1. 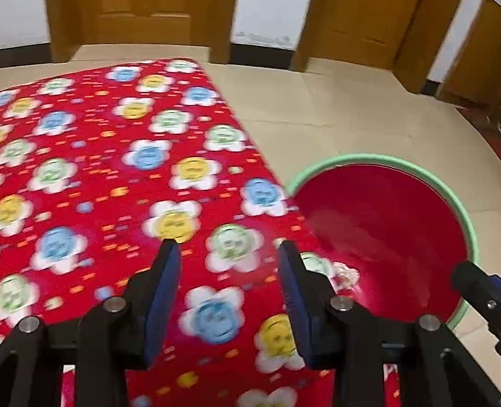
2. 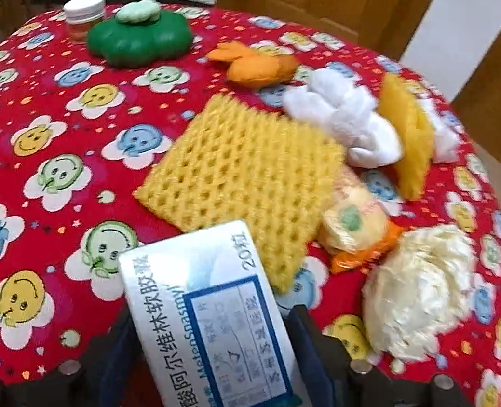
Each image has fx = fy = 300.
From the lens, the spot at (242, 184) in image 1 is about 24 cm away.
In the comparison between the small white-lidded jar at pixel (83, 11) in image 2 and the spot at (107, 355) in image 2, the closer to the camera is the spot at (107, 355) in image 2.
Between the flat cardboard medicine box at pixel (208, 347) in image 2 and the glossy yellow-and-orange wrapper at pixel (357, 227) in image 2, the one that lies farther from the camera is the glossy yellow-and-orange wrapper.
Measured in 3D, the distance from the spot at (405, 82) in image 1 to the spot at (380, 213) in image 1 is 184 cm.
